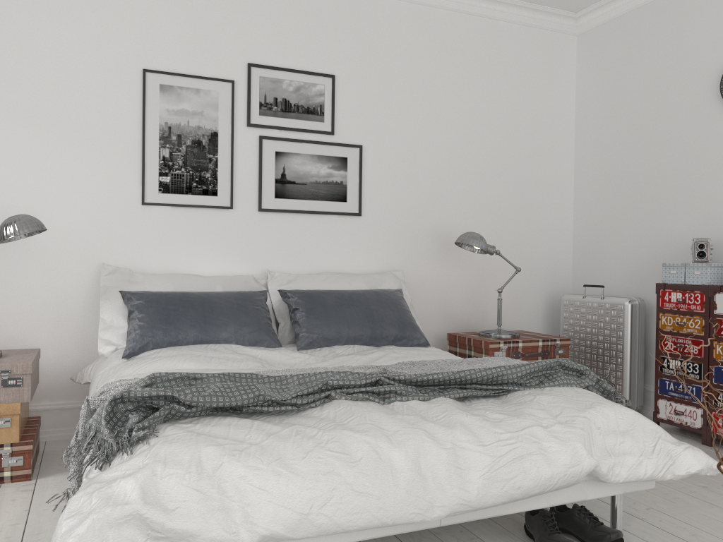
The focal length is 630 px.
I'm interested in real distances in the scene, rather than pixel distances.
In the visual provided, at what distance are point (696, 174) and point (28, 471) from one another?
4178mm

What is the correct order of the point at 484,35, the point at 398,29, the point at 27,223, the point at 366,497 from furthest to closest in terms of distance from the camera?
the point at 484,35 > the point at 398,29 > the point at 27,223 > the point at 366,497

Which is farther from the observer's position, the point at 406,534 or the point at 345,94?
the point at 345,94

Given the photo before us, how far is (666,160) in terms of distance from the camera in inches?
167

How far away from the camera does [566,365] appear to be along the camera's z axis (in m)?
2.66

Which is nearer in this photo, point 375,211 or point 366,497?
point 366,497

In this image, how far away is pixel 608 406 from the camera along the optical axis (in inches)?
91.8

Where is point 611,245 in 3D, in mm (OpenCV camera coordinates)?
(1873, -193, 4699)

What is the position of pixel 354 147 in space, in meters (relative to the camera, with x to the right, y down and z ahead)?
(-0.05, -0.84, 4.29)

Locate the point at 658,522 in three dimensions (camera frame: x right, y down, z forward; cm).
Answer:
(120, 102, 254)

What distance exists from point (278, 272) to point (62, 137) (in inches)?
57.9

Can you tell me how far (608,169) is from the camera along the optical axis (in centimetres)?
472

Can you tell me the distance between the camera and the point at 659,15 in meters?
4.32

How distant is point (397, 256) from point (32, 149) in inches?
93.1

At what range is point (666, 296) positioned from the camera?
12.8 ft

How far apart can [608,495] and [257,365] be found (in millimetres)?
1624

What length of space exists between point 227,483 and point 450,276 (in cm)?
314

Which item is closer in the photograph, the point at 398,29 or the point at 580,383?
the point at 580,383

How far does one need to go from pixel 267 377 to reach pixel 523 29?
3710mm

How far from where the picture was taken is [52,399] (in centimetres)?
358

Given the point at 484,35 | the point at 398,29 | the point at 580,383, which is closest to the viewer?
the point at 580,383

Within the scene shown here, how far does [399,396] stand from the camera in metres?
2.36

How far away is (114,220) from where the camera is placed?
145 inches
